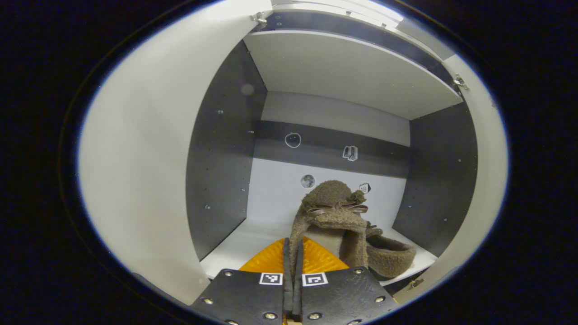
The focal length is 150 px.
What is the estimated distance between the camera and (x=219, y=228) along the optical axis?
9.28 inches

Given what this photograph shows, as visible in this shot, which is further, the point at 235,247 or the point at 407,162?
the point at 407,162

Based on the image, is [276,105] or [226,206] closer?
[226,206]

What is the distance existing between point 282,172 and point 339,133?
0.199 metres

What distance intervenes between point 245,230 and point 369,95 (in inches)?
21.23

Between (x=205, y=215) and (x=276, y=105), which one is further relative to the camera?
(x=276, y=105)

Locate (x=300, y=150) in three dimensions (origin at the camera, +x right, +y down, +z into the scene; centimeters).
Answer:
(2.7, -4.2, 38.0)

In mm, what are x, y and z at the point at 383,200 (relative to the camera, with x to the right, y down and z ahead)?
(286, 123, 362)

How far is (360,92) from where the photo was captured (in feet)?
1.059

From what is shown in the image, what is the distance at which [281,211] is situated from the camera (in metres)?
0.378

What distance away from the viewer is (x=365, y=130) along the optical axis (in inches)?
14.68

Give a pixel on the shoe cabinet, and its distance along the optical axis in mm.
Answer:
(221, 149), 220 mm

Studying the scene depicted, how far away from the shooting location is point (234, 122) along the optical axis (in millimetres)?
245

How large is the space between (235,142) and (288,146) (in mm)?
156

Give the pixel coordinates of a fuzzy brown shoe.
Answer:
(331,216)

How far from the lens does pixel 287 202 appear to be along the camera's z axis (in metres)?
0.377

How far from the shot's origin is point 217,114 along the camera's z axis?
18.5 cm

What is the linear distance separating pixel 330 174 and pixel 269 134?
8.10 inches

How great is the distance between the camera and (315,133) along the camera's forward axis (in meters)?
0.379
